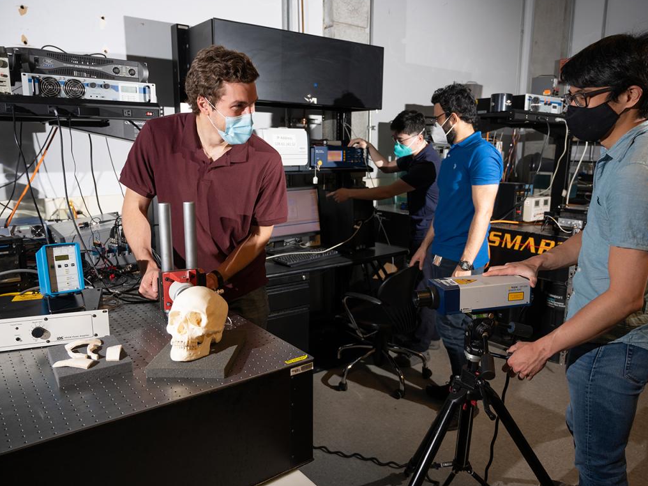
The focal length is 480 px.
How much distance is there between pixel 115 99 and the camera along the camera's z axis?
6.93 feet

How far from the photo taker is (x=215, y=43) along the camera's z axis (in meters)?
2.39

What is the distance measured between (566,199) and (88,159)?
11.5ft

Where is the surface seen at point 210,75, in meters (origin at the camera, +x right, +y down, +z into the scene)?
(-0.36, -0.53, 1.53)

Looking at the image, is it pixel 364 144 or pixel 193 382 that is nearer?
pixel 193 382

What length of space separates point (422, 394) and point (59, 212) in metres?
2.19

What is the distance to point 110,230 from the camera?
7.81 feet

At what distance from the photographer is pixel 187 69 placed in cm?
262

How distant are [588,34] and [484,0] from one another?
4.52 feet

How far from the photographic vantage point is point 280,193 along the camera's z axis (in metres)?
1.71

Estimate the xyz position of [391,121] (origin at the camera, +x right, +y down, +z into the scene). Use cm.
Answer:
(57, -103, 405)

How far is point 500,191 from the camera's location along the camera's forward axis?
11.6 feet

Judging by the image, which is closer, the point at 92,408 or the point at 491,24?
the point at 92,408

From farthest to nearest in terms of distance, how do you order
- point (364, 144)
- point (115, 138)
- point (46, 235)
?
point (364, 144) → point (115, 138) → point (46, 235)

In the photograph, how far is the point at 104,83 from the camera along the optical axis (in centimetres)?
209

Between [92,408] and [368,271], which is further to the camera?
[368,271]

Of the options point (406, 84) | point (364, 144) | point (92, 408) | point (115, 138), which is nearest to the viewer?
point (92, 408)

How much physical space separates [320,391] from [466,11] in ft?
12.4

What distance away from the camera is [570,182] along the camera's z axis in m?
4.15

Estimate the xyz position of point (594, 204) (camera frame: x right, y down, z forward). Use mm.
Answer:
(701, -99, 1210)

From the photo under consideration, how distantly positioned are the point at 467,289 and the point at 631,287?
1.20 ft

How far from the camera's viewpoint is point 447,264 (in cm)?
233

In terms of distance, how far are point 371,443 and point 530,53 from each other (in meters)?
4.58
